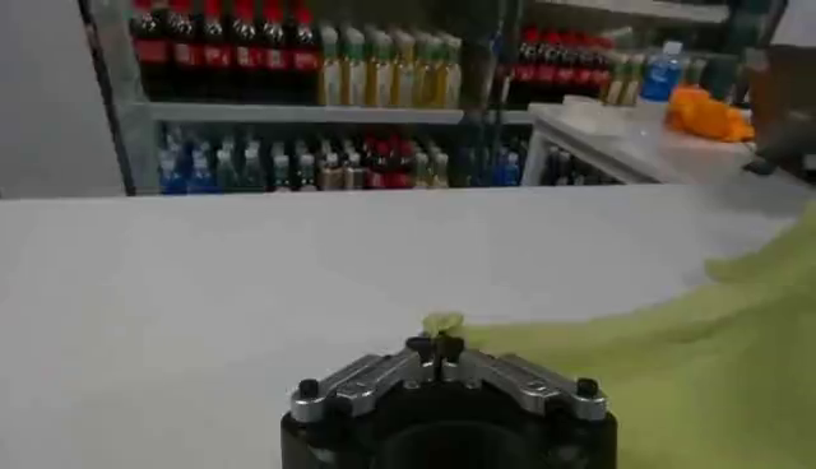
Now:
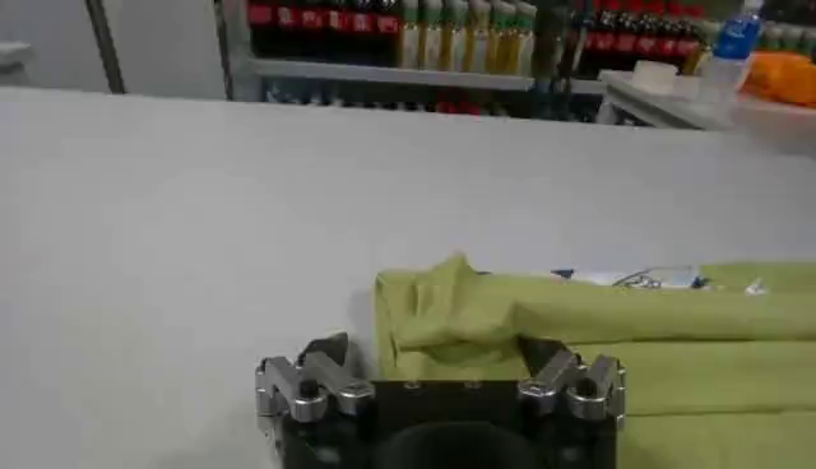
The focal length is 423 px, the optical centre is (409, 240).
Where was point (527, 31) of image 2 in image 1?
[452, 64]
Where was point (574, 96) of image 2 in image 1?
[504, 126]
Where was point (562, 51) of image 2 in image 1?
[491, 84]
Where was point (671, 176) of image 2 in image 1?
[656, 260]
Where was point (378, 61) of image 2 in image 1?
[297, 99]
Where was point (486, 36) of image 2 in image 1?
[411, 69]
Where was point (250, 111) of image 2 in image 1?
[153, 211]
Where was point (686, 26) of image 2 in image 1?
[598, 56]
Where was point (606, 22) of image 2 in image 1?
[527, 54]
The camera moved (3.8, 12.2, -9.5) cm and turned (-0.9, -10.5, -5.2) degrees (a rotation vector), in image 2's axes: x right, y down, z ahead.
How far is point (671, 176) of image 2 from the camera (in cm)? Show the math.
Match in image 1: (656, 260)
Lens distortion: small
Without the rotation = (656, 260) rotated by (0.9, 10.5, 5.2) degrees = (770, 285)
Shift in y = 285 - 176 = 109 px
Pixels from centre = 285 - 240 = 45 px
Depth = (focal length * move down - pixels from centre * move ahead) / shift = (423 * 12.2 - 45 * (-9.5)) / 109 = (5160.6 - (-427.5)) / 109 = 5588.1 / 109 = 51.3 cm
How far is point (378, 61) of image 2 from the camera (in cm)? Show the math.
Match in image 1: (297, 99)
Lens distortion: small
Without the rotation = (297, 99) rotated by (0.9, 10.5, 5.2) degrees = (390, 90)
Shift in y = 90 - 61 = 29 px
Pixels from centre = 90 - 240 = -150 px
Depth = (focal length * move down - pixels from centre * move ahead) / shift = (423 * 12.2 - (-150) * (-9.5)) / 29 = (5160.6 - 1425) / 29 = 3735.6 / 29 = 128.8 cm
